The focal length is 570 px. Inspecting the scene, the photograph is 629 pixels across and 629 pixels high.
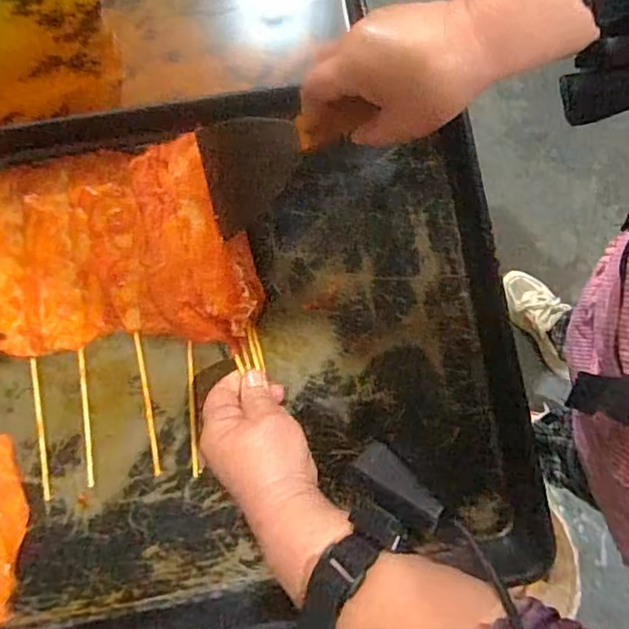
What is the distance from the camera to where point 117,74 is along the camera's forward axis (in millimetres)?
590

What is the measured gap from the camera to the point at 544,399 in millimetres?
1167

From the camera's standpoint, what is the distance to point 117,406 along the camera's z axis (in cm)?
51.5

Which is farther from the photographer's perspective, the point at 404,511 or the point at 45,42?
the point at 45,42

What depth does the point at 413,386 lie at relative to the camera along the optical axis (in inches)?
19.23

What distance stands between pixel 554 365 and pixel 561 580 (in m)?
0.384

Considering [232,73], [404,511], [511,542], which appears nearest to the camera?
[404,511]

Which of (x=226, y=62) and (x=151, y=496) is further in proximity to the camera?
(x=226, y=62)

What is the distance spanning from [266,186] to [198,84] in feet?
0.617

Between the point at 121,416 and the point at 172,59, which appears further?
the point at 172,59

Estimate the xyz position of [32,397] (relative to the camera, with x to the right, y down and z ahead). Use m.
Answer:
(-0.234, 0.062, 0.525)

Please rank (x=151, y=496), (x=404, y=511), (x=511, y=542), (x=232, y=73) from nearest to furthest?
(x=404, y=511), (x=511, y=542), (x=151, y=496), (x=232, y=73)

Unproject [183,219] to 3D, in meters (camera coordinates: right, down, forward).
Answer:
(-0.098, -0.076, 0.436)

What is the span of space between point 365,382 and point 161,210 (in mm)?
216

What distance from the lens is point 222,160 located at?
0.480m

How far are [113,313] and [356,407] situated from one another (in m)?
0.216

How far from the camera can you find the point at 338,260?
0.494m

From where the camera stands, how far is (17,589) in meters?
0.514

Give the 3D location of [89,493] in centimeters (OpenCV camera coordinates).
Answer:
(-17.8, 13.6, 51.3)

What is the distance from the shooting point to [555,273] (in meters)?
1.244

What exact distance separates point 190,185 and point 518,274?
36.28 inches

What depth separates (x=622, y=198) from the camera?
1.206 meters

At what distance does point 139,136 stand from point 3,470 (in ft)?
0.959
